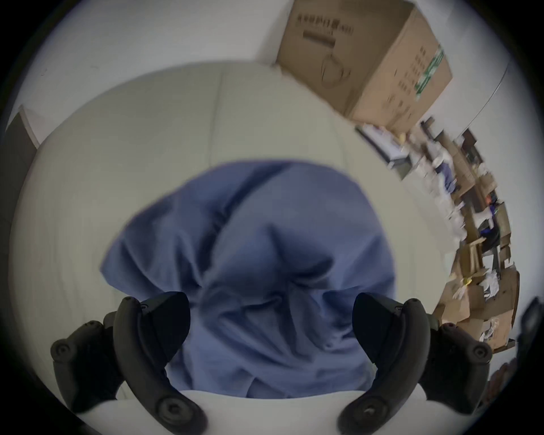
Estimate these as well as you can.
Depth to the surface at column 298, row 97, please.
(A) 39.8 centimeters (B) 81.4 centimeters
A
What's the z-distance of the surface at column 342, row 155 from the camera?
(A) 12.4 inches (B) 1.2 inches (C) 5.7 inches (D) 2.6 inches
A
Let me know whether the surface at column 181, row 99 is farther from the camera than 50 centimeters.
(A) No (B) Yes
A
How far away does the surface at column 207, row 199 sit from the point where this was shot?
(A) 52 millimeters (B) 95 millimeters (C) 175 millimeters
C
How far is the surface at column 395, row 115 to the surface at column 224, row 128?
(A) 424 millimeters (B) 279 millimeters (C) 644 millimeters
C
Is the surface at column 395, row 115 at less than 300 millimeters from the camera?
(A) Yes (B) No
B
